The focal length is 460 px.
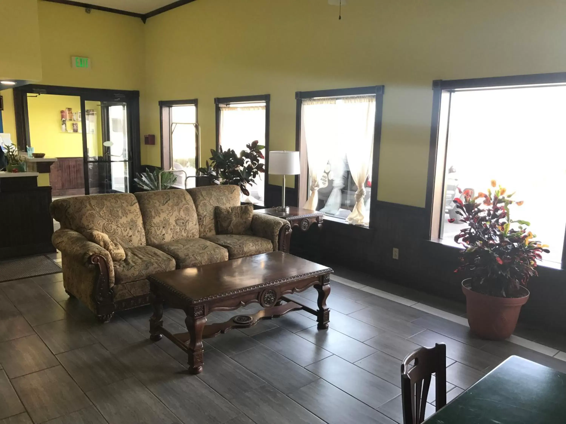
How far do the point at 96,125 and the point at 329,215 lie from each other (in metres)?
4.94

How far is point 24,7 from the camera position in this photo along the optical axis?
5.49 metres

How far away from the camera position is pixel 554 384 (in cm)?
147

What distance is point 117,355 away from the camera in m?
3.16

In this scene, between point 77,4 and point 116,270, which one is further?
point 77,4

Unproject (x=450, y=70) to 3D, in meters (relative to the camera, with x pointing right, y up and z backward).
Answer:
(1.48, 1.25, -4.07)

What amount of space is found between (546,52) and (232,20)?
4.19 m

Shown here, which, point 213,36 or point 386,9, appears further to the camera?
point 213,36

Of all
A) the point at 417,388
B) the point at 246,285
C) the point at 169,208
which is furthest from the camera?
the point at 169,208

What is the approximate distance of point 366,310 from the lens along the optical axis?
13.2 ft

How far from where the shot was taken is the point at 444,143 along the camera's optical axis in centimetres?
427

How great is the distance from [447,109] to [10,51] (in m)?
5.01

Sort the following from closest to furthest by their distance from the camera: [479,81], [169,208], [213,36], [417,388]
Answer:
1. [417,388]
2. [479,81]
3. [169,208]
4. [213,36]

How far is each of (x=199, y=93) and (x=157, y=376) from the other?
5167 mm

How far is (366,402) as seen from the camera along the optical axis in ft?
8.71

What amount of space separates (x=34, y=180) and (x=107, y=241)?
7.72ft

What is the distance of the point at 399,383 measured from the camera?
2.84 metres

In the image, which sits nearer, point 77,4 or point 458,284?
point 458,284

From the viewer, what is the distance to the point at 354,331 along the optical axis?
362 centimetres

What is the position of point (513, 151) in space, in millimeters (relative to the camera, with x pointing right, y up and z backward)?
(1986, 521, -3982)

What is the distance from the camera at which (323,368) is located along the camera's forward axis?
3.02 metres

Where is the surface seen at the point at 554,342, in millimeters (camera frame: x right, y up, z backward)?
(2042, -984, -3467)

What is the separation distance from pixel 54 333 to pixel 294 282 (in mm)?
1864
